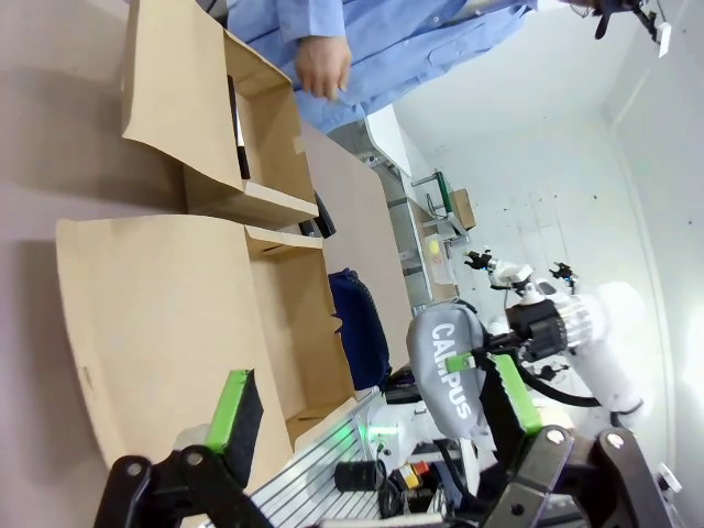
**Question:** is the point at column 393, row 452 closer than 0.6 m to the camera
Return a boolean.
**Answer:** false

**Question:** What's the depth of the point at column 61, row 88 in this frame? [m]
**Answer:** 0.286 m

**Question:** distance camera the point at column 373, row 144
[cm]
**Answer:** 140.7 cm

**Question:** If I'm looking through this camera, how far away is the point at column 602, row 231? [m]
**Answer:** 2.860 m

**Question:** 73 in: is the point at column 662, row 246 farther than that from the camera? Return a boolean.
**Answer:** true

